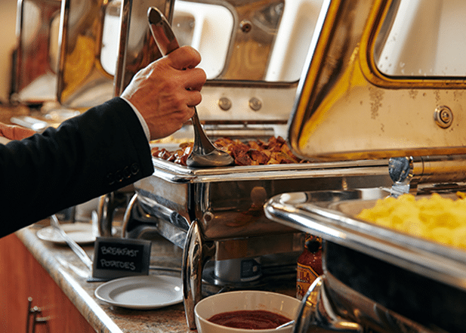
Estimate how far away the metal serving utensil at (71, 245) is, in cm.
162.3
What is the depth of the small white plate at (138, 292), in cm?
120.6
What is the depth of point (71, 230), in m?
1.801
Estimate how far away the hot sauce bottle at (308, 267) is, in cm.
90.8
